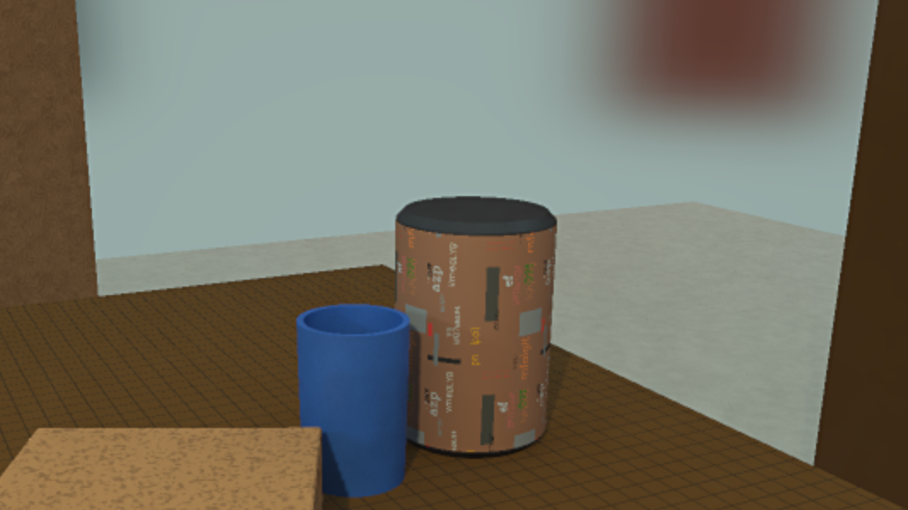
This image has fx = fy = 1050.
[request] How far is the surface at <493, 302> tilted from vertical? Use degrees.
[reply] 0
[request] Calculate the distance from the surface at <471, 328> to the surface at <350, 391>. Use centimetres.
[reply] 6.6
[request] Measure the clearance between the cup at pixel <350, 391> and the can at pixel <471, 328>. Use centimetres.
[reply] 1.4
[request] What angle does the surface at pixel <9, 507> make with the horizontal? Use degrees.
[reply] 0
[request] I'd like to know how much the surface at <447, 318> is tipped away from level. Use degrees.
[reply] 90
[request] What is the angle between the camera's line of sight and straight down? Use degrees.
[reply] 77
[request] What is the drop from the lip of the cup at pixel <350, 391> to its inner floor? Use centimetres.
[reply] 6.9
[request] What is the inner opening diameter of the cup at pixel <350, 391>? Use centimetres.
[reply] 4.2
